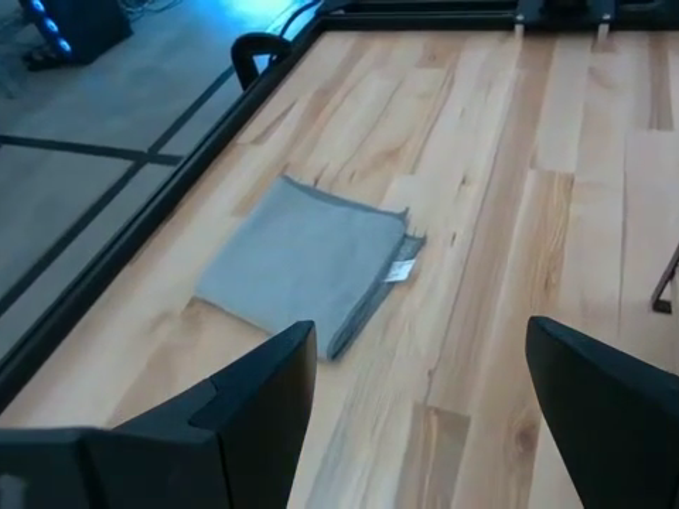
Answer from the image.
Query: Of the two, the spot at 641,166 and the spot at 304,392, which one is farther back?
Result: the spot at 641,166
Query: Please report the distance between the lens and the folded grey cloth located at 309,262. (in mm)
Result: 409 mm
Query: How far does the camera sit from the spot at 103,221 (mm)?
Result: 2069 mm
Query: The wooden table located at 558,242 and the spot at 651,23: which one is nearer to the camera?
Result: the wooden table located at 558,242
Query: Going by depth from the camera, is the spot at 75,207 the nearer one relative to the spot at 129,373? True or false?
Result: false
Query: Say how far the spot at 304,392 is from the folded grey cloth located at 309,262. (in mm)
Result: 316 mm
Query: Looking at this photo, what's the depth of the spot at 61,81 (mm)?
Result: 3193 mm
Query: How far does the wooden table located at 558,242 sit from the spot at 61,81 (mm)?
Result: 3649 mm
